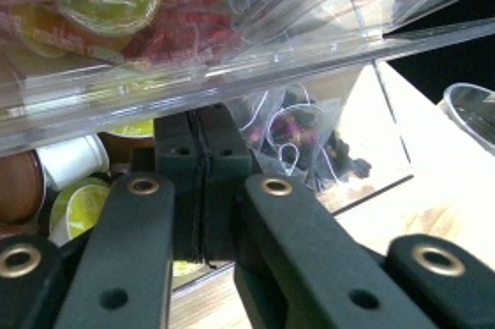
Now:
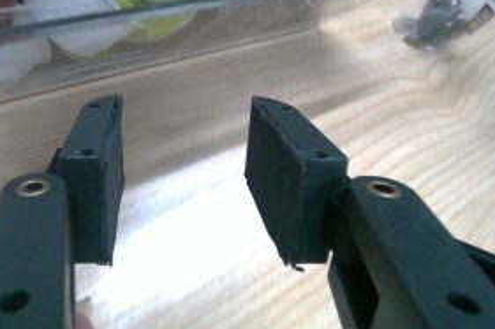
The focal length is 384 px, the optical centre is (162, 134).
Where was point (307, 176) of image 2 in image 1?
on the gripper
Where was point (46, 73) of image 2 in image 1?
hidden
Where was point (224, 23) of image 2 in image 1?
hidden
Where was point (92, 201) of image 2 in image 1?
on the gripper
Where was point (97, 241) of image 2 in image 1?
on the gripper
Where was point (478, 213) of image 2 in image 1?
out of view
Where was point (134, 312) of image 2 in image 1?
out of view
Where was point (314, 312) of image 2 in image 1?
out of view
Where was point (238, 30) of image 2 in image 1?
hidden
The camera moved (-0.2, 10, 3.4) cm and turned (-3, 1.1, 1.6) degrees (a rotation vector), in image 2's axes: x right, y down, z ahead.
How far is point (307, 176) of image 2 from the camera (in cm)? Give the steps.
Match in image 1: it moves with the camera, so can't triangulate
Depth ≈ 7.6 cm
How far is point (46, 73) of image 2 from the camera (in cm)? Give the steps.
Match in image 1: hidden, so can't triangulate
Depth ≈ 17.1 cm
